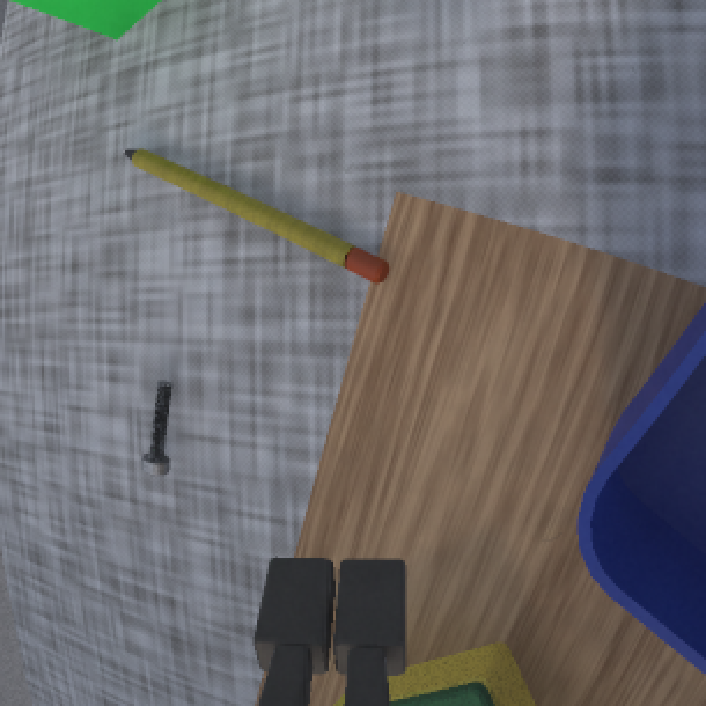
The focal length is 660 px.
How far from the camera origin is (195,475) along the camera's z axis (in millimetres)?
245

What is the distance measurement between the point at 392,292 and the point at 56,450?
18.3 centimetres

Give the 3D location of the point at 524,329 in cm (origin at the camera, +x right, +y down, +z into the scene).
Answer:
(4.9, -0.7, 18.5)

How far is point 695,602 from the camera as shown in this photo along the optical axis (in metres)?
0.126

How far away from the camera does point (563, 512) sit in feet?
0.599

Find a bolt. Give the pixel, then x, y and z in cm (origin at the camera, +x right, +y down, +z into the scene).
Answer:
(160,434), at (-7.3, 3.1, 24.2)

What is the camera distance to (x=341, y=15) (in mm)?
205

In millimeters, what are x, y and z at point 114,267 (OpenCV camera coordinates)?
(-98, -35, 258)

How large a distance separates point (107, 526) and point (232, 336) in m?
0.113

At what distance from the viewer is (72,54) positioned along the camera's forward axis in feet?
0.879

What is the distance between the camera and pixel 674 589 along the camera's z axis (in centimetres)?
12.6

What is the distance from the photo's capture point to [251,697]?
24.3 centimetres

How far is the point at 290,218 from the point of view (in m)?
0.211

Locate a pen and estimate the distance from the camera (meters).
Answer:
[265, 216], 0.213 meters
